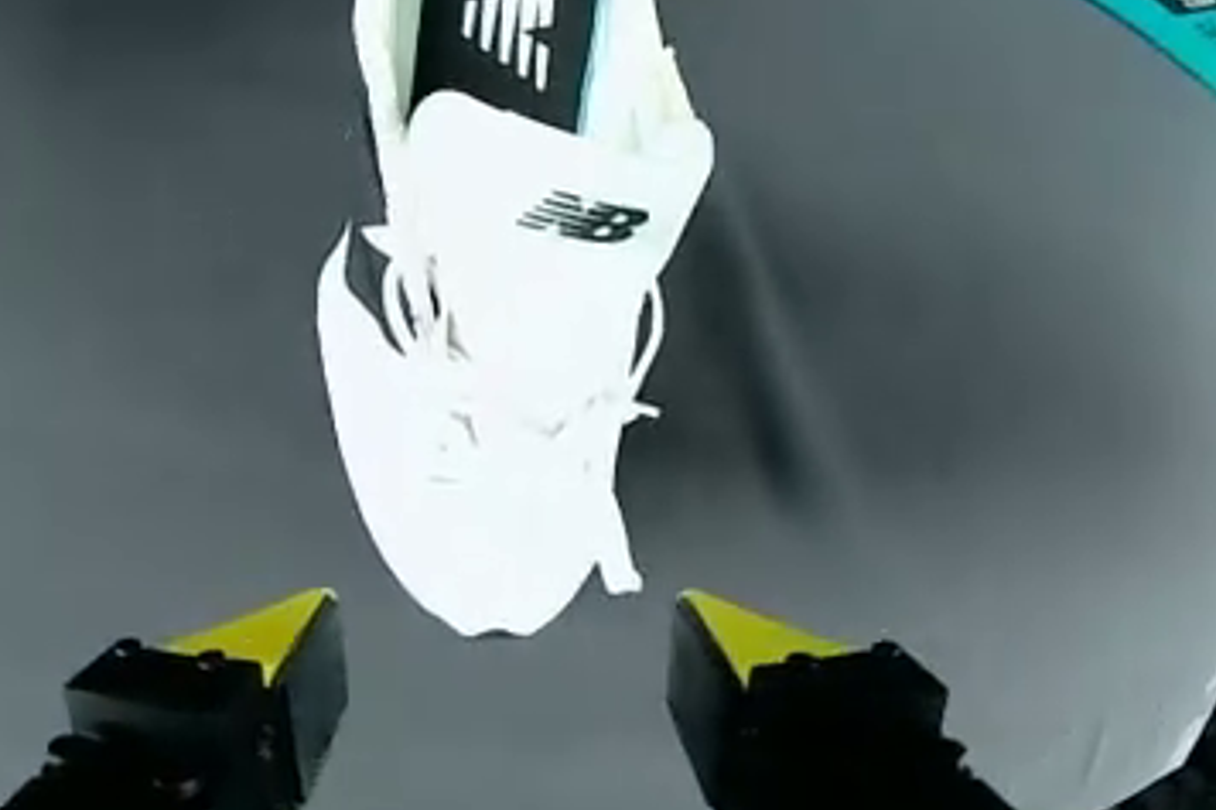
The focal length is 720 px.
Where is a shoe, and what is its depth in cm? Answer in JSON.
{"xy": [544, 158], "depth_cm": 16.0}
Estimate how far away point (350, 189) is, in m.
0.262
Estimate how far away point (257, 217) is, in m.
0.260
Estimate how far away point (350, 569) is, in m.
0.286
